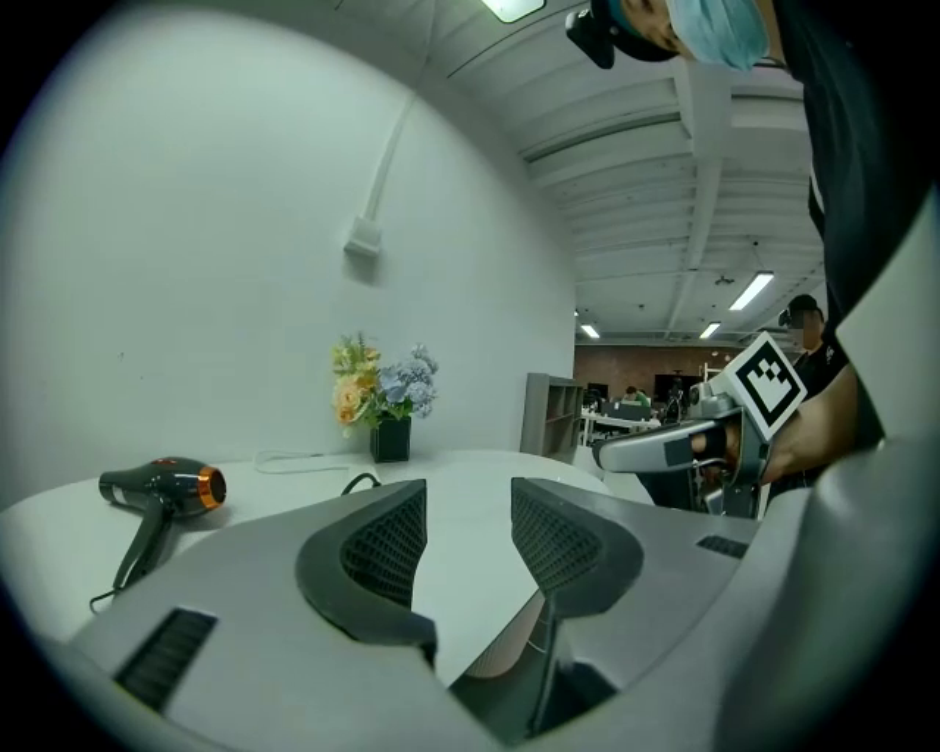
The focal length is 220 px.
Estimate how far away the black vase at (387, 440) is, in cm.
55.3
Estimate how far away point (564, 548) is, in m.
0.07
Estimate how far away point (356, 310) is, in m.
0.56
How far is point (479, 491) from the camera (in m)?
0.45
